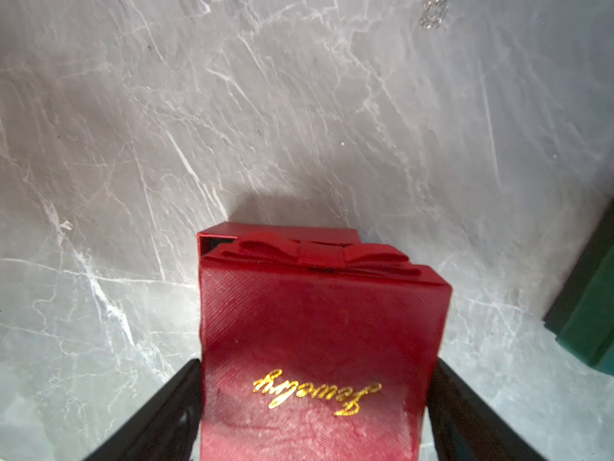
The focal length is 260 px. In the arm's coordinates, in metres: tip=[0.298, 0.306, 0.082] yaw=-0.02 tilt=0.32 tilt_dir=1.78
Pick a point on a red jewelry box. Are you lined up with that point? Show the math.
Red jewelry box: at (324, 320)
Where the gripper would land: (316, 372)
Gap right in the image ≈ 0.004 m
Gap up in the image ≈ 0.022 m
Image right, in the arm's axes = (cos(yaw), sin(yaw)) = (cos(-0.02), sin(-0.02)) = (1.000, -0.020)
Image up, in the arm's axes = (-sin(yaw), cos(yaw)) = (0.020, 1.000)
Move = gap right × image right + gap up × image up = 0.004 × (1.000, -0.020) + 0.022 × (0.020, 1.000) = (0.004, 0.022) m
Target = tip + move = (0.298, 0.306) + (0.004, 0.022) = (0.302, 0.328) m
Distance to move = √(0.004² + 0.022²) = 0.022 m
Lined up (within 0.02 m)? 0.022 ≥ 0.02, so no
